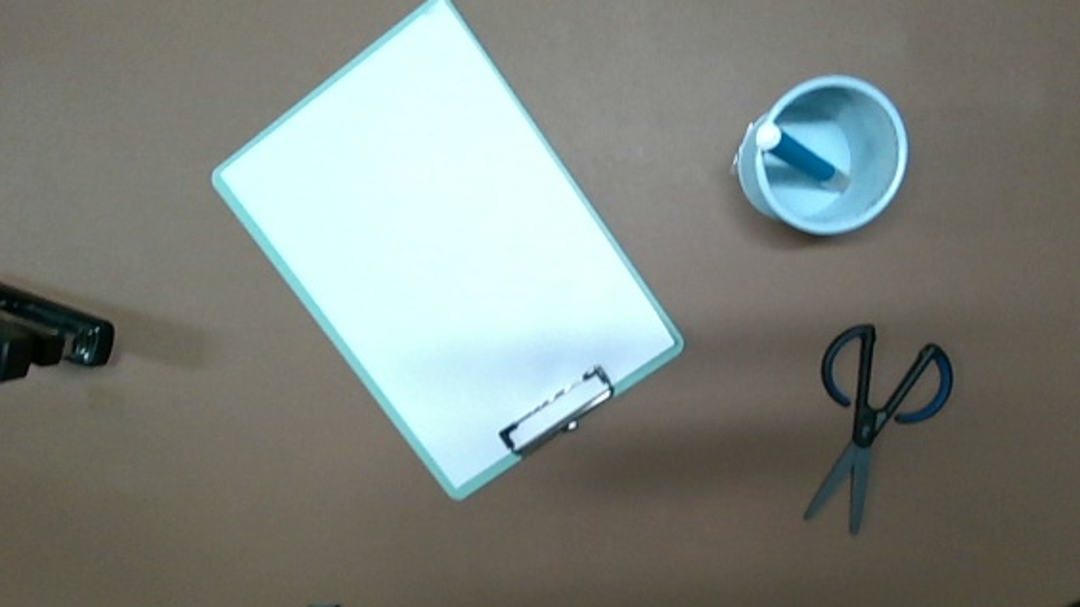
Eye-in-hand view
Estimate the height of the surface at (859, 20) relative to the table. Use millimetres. 0
